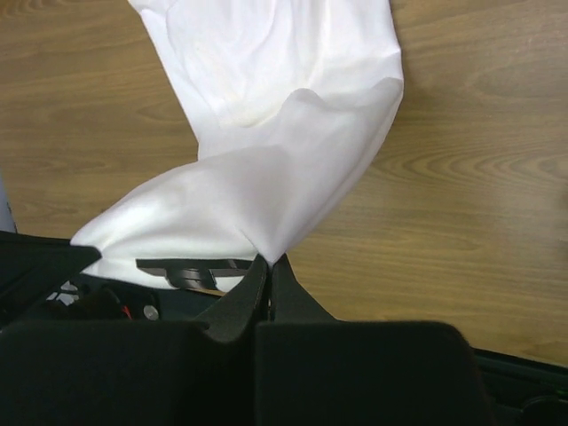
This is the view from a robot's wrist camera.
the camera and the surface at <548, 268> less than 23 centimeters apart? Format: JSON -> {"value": false}
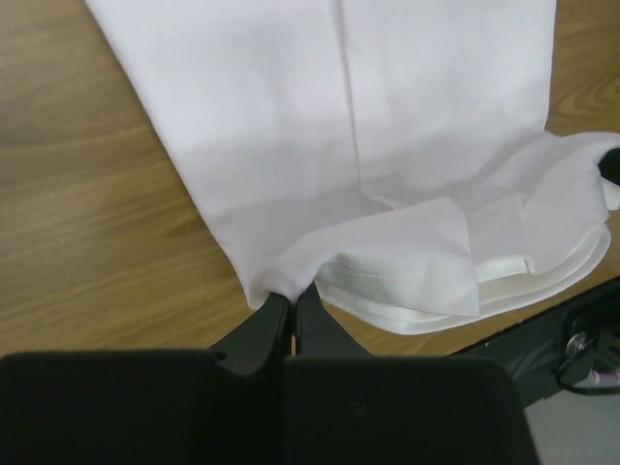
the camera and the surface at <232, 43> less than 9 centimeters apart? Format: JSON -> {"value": false}
